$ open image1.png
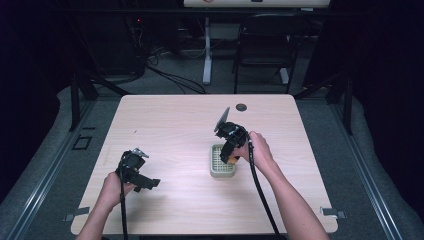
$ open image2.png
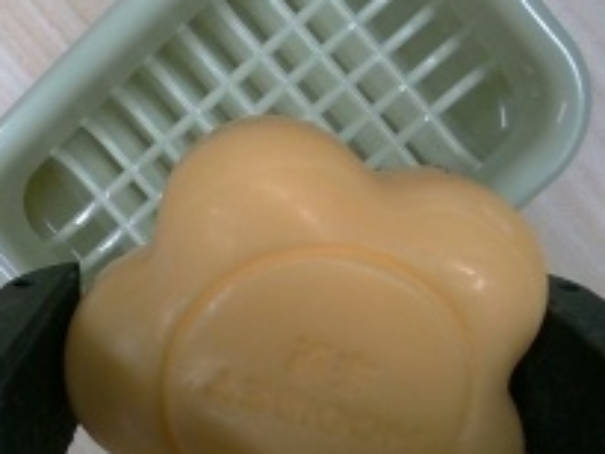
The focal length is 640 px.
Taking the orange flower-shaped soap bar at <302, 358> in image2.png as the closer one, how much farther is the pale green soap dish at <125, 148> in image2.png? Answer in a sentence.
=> The depth of the pale green soap dish at <125, 148> in image2.png minus the depth of the orange flower-shaped soap bar at <302, 358> in image2.png comes out to 75mm.
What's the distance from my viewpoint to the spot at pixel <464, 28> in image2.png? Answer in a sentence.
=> The camera is separated from the spot at pixel <464, 28> in image2.png by 147mm.
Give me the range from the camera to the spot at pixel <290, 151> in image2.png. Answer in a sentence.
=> The spot at pixel <290, 151> in image2.png lies at roughly 76mm from the camera.
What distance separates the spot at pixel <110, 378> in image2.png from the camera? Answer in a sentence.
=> The spot at pixel <110, 378> in image2.png is at a depth of 78mm.
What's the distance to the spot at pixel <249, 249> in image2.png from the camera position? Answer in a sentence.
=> The spot at pixel <249, 249> in image2.png lies at roughly 73mm from the camera.
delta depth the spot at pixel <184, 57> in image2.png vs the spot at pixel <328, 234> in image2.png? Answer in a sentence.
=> The offset in depth of the spot at pixel <184, 57> in image2.png relative to the spot at pixel <328, 234> in image2.png is 72mm.
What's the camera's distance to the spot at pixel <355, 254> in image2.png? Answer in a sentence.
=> The distance from the camera to the spot at pixel <355, 254> in image2.png is 73mm.
